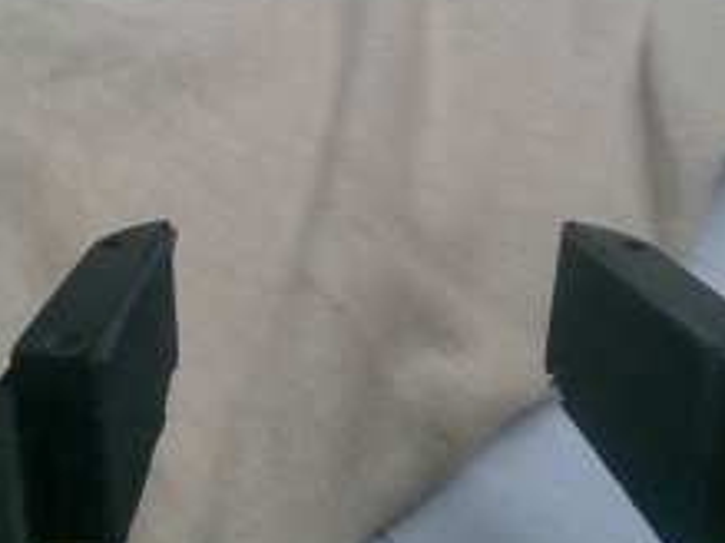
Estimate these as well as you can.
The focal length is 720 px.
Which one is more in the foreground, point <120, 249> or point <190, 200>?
Point <120, 249>
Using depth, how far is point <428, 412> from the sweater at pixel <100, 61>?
Approx. 13.6 centimeters
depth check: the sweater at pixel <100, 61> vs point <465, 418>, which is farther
The sweater at pixel <100, 61>
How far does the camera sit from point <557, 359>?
Approx. 10.0 centimeters
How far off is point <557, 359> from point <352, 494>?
Approx. 5.1 centimeters
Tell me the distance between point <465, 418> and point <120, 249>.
Approx. 7.8 centimeters
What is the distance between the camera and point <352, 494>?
Approx. 13.2 centimeters
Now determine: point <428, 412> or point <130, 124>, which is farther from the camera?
Point <130, 124>
